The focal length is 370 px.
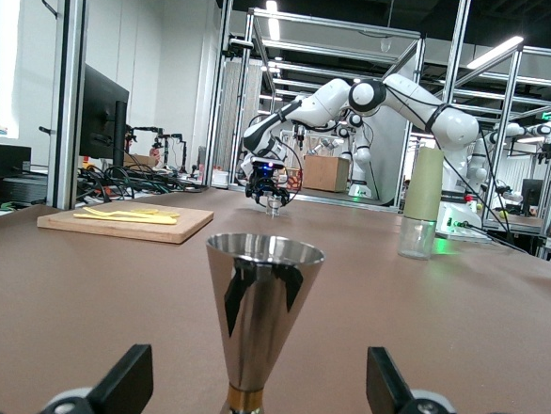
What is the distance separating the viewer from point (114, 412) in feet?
0.382

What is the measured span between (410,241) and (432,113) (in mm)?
551

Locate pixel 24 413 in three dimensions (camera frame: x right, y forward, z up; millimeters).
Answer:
(-132, 191, -109)

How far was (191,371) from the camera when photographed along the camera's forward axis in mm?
248

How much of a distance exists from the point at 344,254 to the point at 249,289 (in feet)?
1.954

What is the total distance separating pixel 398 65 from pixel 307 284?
3.082 metres

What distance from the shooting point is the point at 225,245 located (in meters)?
0.154

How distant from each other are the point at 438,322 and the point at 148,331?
30.5 cm

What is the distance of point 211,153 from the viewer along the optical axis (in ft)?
6.351

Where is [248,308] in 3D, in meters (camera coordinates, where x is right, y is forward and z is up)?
(-0.009, 0.129, -0.036)

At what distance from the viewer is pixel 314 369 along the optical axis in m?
0.270

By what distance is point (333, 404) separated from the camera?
229 millimetres

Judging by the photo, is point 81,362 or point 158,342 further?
point 158,342

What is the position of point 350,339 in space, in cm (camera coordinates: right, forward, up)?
(6.9, 32.9, -12.1)

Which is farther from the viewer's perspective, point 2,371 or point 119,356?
point 119,356

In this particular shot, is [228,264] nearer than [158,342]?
Yes

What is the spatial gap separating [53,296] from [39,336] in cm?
8.2

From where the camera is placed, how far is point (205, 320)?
1.092 ft

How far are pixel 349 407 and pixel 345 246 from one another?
565 millimetres

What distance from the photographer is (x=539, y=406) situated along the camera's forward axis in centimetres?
25.3

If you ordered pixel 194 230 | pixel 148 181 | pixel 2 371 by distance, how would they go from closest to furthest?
1. pixel 2 371
2. pixel 194 230
3. pixel 148 181

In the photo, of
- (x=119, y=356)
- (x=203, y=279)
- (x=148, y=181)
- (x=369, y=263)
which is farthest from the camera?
(x=148, y=181)

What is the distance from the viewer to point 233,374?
5.78 inches
